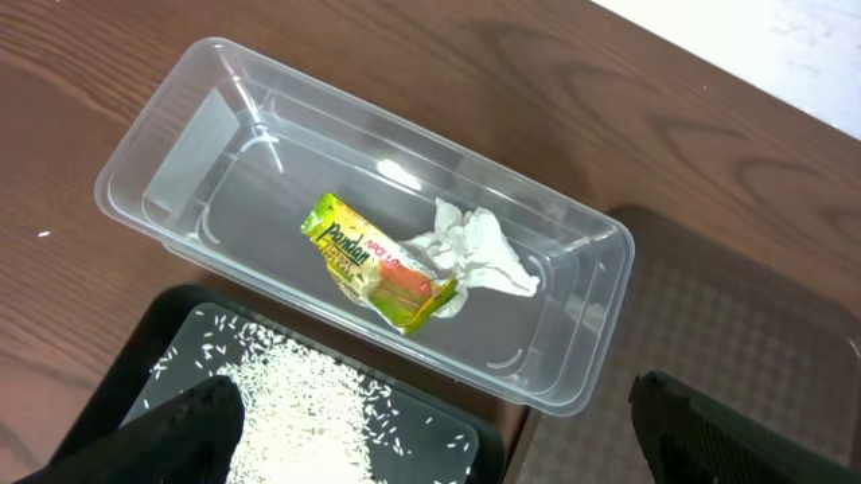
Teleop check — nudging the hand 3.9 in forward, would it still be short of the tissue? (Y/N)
Y
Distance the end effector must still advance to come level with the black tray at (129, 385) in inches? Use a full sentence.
In the gripper's forward direction, the gap from the tips to the black tray measures 6.4 in.
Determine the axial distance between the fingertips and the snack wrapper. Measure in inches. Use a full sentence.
The remaining forward travel before the fingers are even with the snack wrapper is 8.6 in.
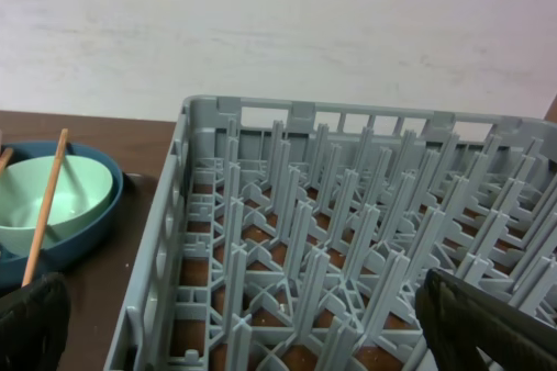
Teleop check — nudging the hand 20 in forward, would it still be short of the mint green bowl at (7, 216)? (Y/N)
N
